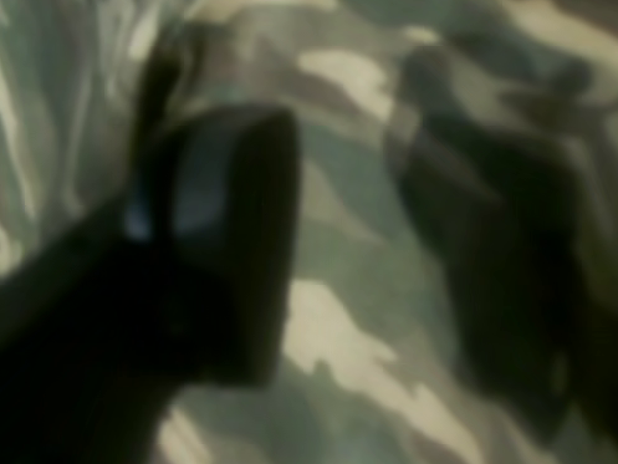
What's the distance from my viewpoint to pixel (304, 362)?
0.144m
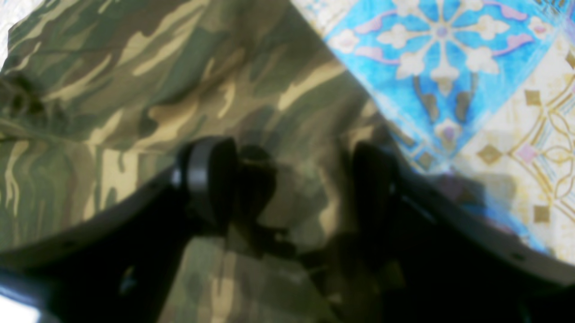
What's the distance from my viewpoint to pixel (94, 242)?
0.054m
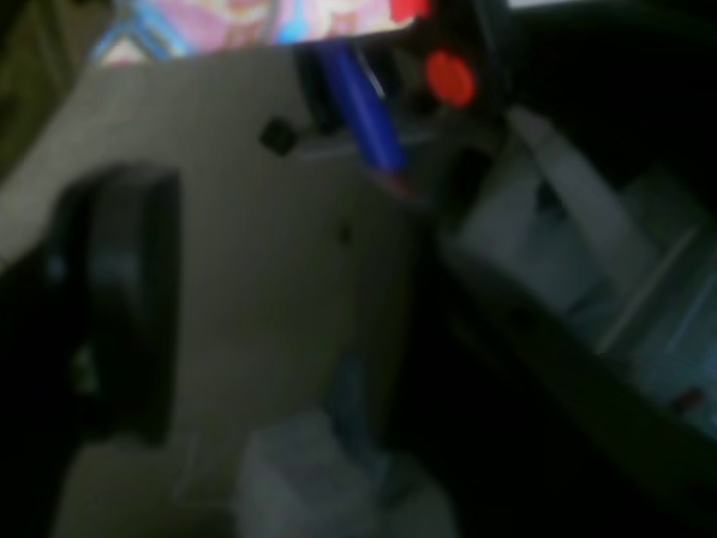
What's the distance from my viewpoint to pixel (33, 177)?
0.891m
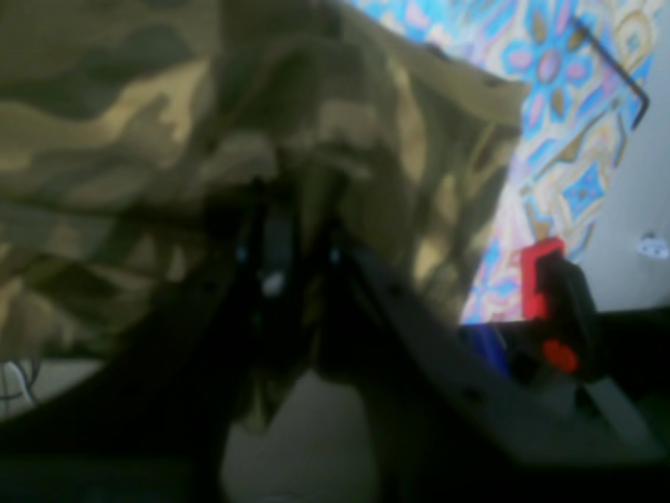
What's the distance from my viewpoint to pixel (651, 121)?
0.272m
